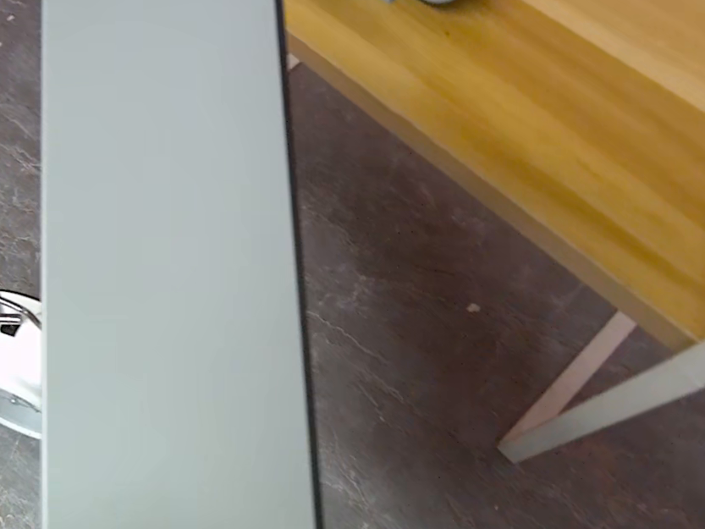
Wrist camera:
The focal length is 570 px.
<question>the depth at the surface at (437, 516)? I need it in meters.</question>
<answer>It's about 0.337 meters away.</answer>
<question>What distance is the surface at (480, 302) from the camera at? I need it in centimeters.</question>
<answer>That's 40.0 centimeters.</answer>
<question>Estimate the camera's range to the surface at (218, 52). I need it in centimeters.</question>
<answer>It's roughly 9.5 centimeters from the lens.</answer>
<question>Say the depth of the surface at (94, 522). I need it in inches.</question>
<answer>It's roughly 2.9 inches from the lens.</answer>
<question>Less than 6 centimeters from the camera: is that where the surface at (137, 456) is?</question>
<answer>no</answer>
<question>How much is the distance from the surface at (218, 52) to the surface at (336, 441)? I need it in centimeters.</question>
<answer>The distance is about 28.1 centimeters.</answer>
